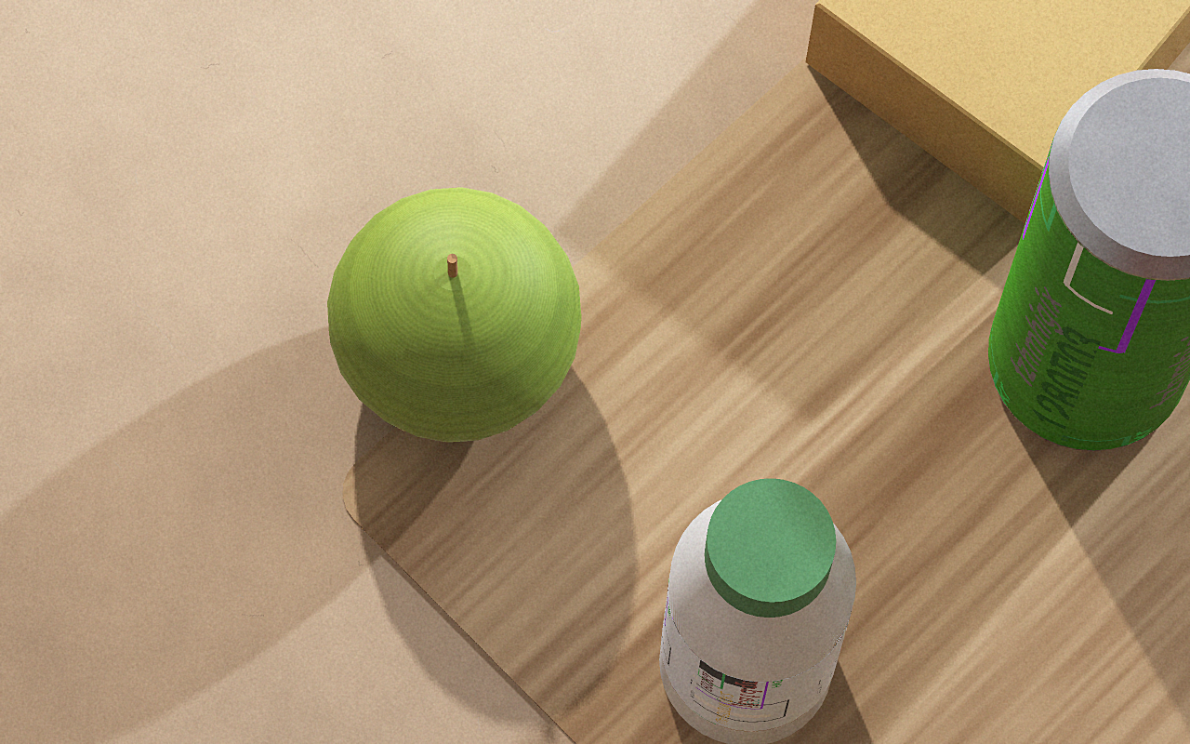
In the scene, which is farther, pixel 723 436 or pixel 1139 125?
pixel 723 436

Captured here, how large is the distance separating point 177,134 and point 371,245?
9.2cm

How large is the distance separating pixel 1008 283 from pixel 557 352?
0.378 feet

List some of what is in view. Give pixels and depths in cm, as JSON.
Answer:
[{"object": "bottle", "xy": [756, 613], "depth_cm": 92.2}]

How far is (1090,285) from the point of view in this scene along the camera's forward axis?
932 mm

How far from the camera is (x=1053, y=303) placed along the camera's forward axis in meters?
0.958

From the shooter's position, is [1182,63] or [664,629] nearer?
[664,629]

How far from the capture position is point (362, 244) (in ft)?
3.282

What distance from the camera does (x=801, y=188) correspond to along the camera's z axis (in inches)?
41.77

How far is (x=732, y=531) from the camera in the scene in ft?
3.009

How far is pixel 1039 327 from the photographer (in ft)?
3.205

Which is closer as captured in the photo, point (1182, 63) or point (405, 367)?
point (405, 367)

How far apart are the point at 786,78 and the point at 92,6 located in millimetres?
189

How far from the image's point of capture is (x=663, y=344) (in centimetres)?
104.5

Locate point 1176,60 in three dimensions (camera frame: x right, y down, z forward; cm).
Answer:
(15.8, -8.5, 107.6)

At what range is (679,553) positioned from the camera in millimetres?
946

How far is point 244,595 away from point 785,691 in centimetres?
15.0

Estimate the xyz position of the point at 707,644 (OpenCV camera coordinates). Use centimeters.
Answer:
(2.7, 6.5, 94.0)
